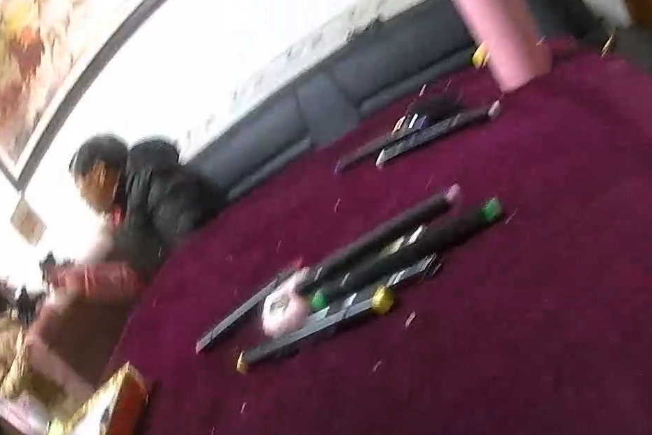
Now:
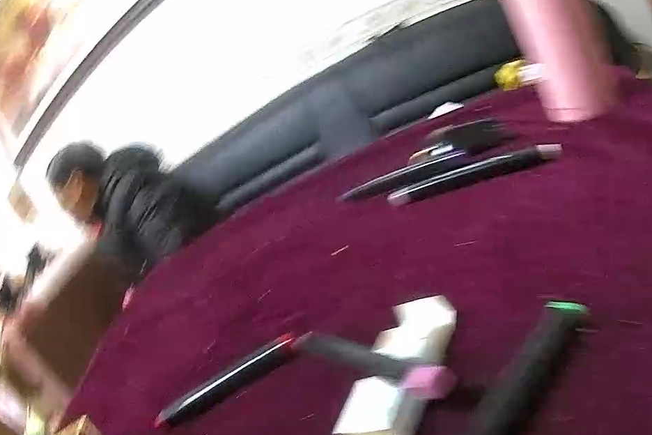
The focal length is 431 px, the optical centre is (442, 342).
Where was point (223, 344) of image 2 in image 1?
[247, 287]
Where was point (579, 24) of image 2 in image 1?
[514, 9]
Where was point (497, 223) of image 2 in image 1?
[452, 168]
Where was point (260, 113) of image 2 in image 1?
[254, 110]
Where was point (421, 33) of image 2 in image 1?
[397, 24]
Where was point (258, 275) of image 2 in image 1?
[270, 235]
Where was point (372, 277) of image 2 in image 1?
[361, 218]
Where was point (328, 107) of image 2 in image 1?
[317, 99]
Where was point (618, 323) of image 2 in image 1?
[528, 214]
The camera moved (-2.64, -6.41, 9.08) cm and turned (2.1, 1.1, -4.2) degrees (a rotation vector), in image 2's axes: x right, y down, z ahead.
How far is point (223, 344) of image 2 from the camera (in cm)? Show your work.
Match in image 1: (247, 287)
Lens distortion: too large to triangulate
Depth: about 35.5 cm
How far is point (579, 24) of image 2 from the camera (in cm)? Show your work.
Match in image 1: (514, 9)
Lens distortion: too large to triangulate
Depth: about 29.5 cm
